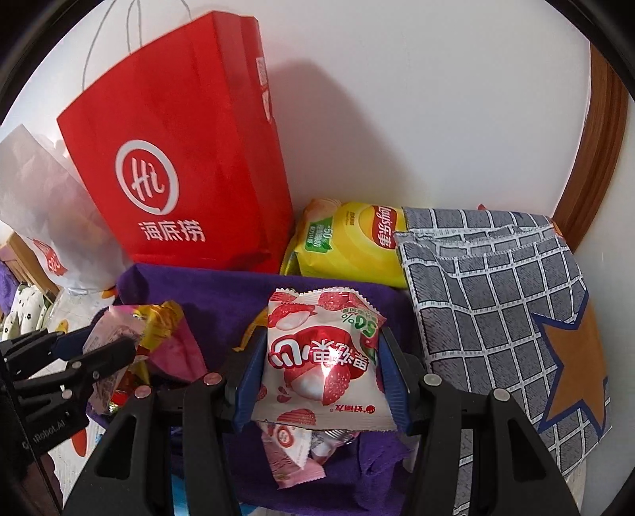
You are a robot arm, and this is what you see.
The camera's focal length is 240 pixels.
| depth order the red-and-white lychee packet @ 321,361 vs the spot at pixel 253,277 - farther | spot at pixel 253,277 |
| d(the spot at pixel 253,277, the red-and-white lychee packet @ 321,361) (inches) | 6.6 |
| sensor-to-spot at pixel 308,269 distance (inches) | 9.8 |
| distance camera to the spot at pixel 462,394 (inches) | 2.7 |
